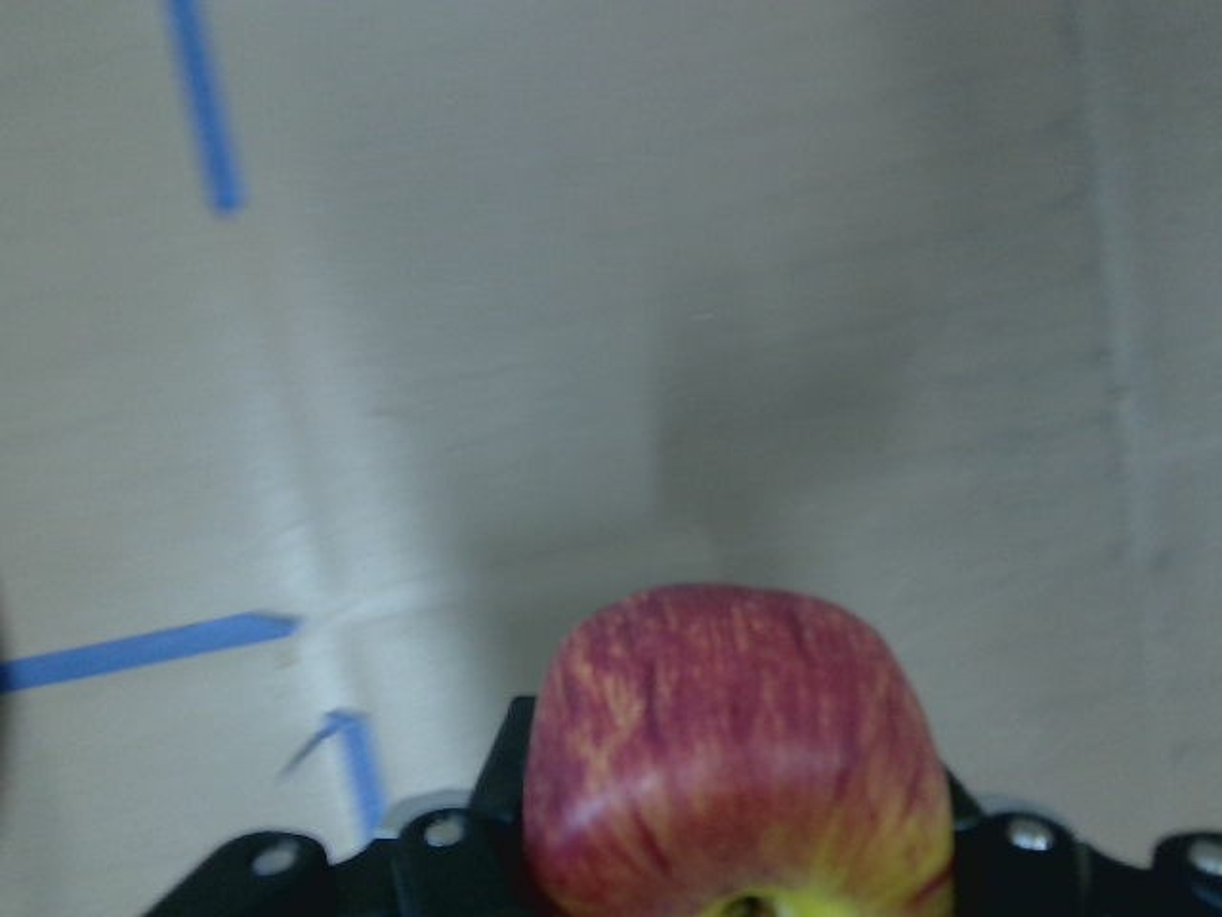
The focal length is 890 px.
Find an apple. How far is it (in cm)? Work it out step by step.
Location: (732, 759)
Edges: (529, 750), (934, 750)
Apparent span = 934 - 529 = 405 px
Physical span ≈ 5.1 cm
Distance from the camera = focal length × physical span / apparent span = 890 × 5.1 / 405 = 11.2 cm
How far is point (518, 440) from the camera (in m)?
0.267
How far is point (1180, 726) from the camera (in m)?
0.276
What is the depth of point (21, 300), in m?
0.264
